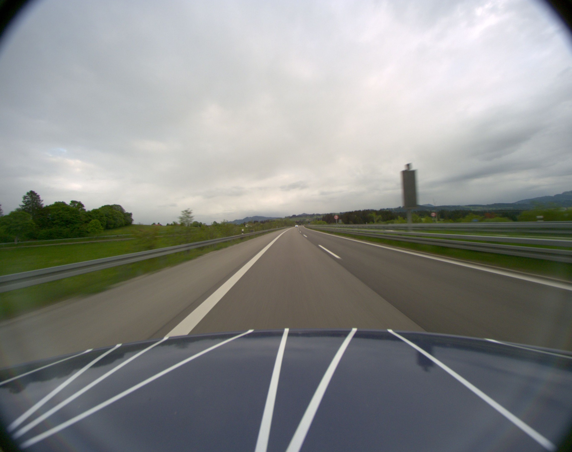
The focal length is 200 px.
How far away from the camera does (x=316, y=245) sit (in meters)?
16.3

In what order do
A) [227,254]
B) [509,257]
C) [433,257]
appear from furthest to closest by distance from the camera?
[227,254] > [433,257] > [509,257]

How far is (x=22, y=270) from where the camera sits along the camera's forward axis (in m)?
76.8

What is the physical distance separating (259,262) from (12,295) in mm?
6788

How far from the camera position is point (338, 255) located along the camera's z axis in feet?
35.3

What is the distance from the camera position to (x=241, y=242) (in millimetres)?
20446

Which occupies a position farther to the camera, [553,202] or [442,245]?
[553,202]

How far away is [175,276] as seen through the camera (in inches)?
280

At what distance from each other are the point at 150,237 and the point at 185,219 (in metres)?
3.94

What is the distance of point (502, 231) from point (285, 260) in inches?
403

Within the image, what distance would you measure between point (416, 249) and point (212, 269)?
1020cm

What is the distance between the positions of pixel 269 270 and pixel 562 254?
885cm

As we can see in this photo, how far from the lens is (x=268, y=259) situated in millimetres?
10043

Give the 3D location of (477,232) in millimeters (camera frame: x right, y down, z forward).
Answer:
(9926, 232, 10464)

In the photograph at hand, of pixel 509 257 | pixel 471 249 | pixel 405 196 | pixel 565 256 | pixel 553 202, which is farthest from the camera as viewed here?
pixel 553 202

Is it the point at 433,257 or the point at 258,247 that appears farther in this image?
the point at 258,247

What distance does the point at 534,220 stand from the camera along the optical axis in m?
23.2

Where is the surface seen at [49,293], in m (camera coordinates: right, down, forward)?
(-5.37, 1.46, 4.54)

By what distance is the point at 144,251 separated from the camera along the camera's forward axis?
1765 cm

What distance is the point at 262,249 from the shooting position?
14.0 m

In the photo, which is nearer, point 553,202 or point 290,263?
point 290,263

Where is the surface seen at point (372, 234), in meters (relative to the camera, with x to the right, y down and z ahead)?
(7.08, 0.55, 16.68)

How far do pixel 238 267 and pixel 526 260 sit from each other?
30.6 feet
